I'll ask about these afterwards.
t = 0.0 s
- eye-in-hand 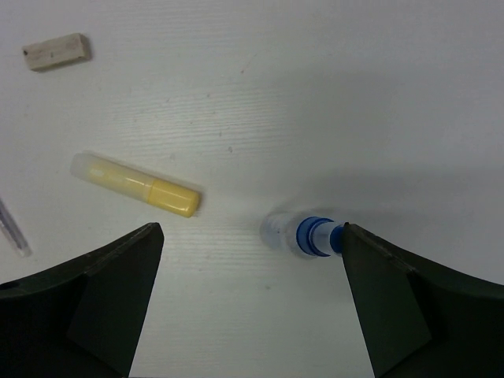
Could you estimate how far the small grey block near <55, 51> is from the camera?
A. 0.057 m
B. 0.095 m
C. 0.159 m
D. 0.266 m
D
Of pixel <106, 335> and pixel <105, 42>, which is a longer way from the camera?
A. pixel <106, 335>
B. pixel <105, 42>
B
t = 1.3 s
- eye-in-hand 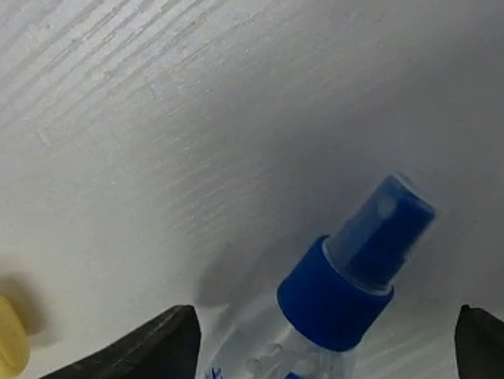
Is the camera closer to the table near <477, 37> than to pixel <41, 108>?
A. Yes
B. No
A
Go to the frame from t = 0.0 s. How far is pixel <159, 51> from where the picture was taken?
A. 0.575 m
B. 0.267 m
B
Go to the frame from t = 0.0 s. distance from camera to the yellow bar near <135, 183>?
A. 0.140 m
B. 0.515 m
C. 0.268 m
C
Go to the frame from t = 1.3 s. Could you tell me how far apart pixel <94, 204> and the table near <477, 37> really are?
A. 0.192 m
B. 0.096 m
B
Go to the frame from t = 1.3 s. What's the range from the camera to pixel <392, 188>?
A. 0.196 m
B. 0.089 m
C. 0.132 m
C
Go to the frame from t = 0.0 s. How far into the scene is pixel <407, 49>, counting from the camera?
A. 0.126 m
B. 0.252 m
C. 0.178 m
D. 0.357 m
B
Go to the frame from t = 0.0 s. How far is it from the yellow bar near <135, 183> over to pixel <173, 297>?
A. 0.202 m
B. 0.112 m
B
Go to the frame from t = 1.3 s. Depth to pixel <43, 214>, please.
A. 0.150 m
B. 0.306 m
A
